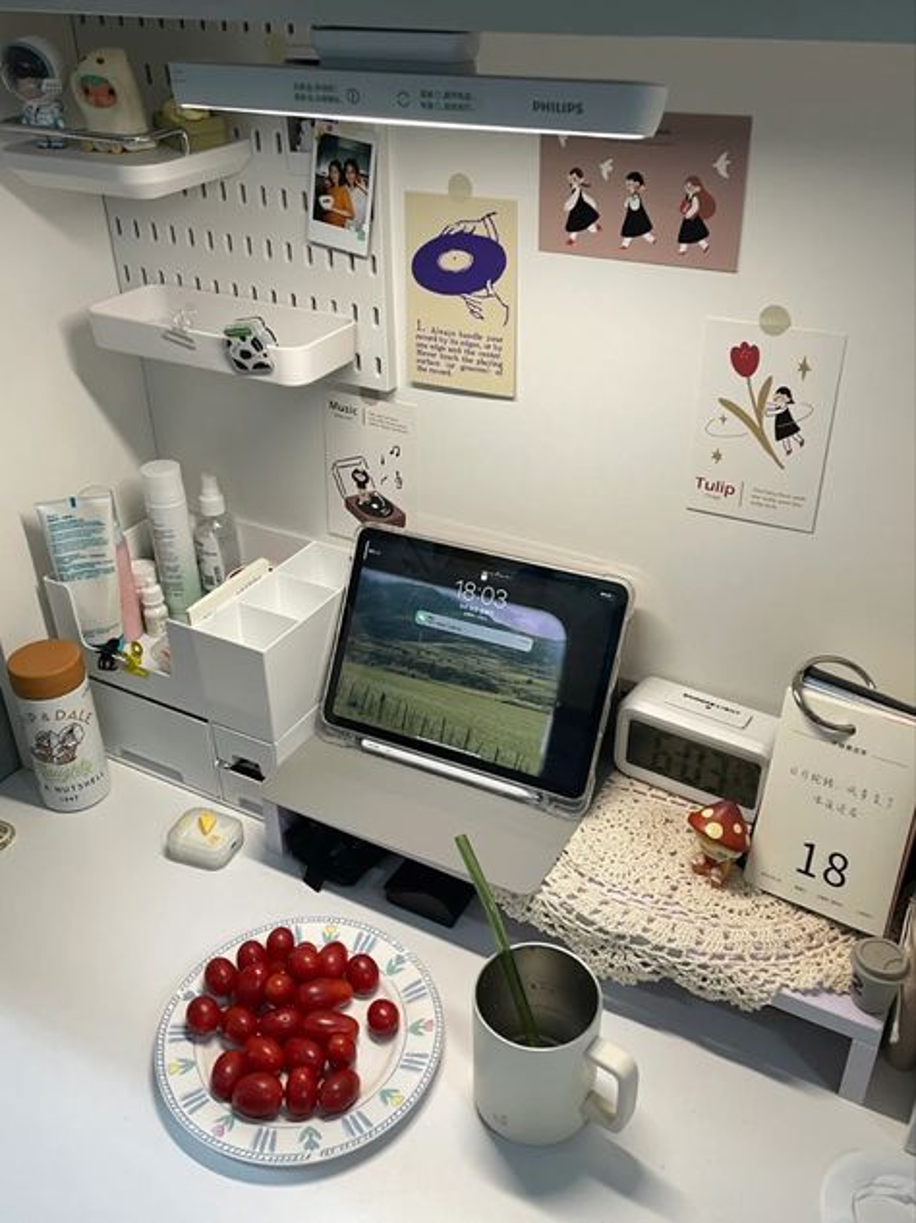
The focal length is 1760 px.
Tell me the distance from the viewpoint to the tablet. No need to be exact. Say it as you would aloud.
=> five feet
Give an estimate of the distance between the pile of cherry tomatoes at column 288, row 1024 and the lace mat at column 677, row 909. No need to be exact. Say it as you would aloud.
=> one foot
